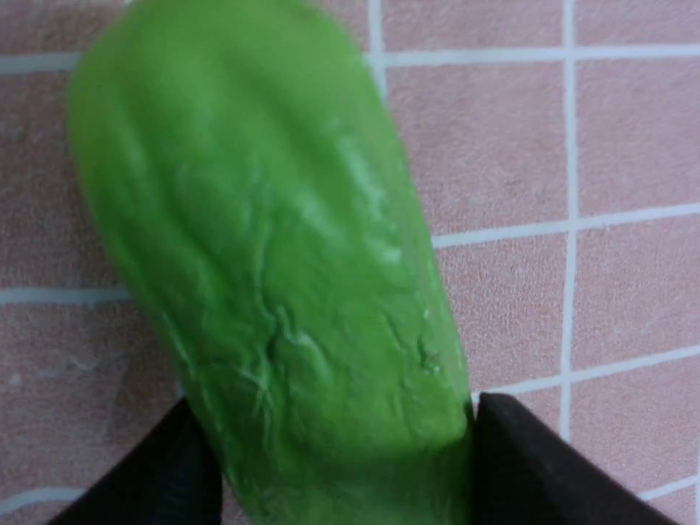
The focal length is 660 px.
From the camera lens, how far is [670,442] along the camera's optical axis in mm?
186

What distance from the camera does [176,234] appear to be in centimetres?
8.4

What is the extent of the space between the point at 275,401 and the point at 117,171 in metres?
0.037

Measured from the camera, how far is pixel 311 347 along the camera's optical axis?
0.089 m

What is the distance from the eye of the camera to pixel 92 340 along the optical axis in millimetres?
119

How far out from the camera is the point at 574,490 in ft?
0.272

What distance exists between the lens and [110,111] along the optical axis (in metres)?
0.082

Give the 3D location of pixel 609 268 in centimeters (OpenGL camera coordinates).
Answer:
(6.3, -0.2, -16.5)

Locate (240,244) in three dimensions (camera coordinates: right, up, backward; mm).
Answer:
(-14, 2, -85)

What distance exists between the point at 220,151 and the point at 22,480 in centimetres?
7.9

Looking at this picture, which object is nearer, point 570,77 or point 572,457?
point 572,457

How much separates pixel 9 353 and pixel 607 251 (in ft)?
0.435

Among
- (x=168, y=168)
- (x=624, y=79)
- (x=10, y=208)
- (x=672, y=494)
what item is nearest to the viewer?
(x=168, y=168)

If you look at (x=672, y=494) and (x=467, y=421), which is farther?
(x=672, y=494)

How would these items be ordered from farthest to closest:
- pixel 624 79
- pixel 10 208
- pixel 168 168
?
pixel 624 79 → pixel 10 208 → pixel 168 168

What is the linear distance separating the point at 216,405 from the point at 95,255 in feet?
0.138

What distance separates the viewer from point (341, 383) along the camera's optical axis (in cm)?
9.1

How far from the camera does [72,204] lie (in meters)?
0.114

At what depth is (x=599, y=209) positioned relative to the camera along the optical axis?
160 mm

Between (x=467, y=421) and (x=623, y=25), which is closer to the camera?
(x=467, y=421)

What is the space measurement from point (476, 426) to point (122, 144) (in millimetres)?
72

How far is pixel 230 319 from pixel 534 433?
0.048 m

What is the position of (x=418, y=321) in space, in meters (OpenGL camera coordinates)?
(0.010, -0.008, -0.093)
